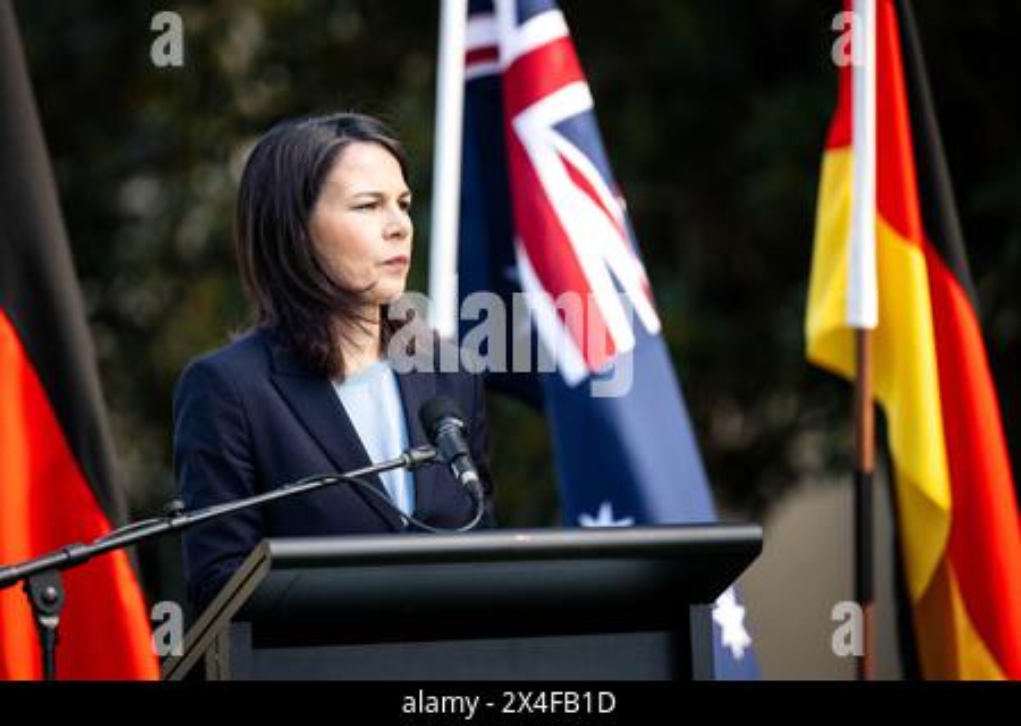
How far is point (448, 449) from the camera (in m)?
6.723
